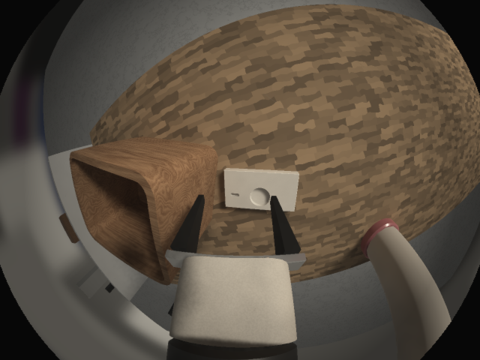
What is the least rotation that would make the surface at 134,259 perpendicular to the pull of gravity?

about 90 degrees

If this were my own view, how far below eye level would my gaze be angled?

about 68 degrees

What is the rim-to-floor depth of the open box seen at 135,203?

about 5.3 in

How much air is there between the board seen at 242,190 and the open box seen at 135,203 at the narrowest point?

about 0.6 in

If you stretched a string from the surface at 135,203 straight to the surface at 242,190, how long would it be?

about 8.7 in

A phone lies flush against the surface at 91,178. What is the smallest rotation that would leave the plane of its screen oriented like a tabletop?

about 90 degrees

